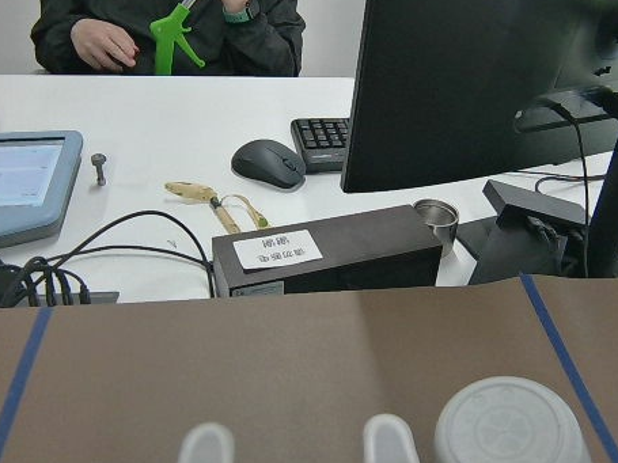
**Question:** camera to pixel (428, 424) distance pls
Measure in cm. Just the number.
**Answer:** 43

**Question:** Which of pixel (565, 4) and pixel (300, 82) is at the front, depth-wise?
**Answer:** pixel (565, 4)

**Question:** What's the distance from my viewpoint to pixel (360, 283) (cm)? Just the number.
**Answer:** 64

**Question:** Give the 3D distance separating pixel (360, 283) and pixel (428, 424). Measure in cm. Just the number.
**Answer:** 22

